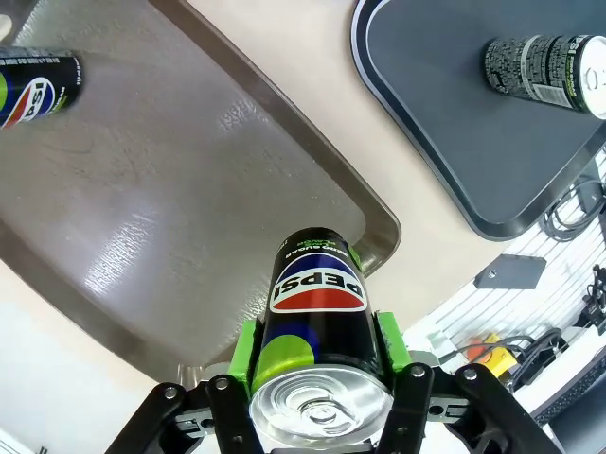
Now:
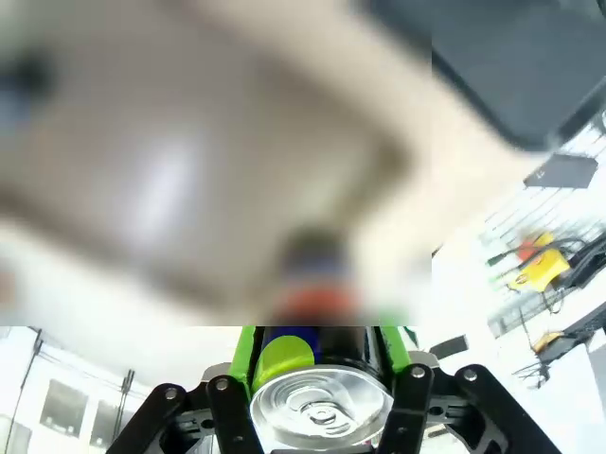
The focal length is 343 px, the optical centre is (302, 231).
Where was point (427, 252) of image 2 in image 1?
hidden
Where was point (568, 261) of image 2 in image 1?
[515, 358]
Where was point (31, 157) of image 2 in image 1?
[20, 169]
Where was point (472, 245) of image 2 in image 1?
[423, 344]
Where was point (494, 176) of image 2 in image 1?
[460, 262]
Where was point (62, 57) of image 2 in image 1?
[92, 73]
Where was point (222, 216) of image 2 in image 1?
[202, 277]
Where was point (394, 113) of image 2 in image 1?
[382, 196]
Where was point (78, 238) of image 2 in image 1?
[40, 274]
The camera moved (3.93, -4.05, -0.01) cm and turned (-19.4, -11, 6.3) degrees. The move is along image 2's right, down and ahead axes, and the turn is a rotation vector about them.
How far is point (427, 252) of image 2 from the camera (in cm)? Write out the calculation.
In image 1: hidden, so can't triangulate
Depth ≈ 33.9 cm
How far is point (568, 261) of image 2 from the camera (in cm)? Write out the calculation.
In image 1: (515, 358)
Lens distortion: too large to triangulate
Depth ≈ 52.0 cm
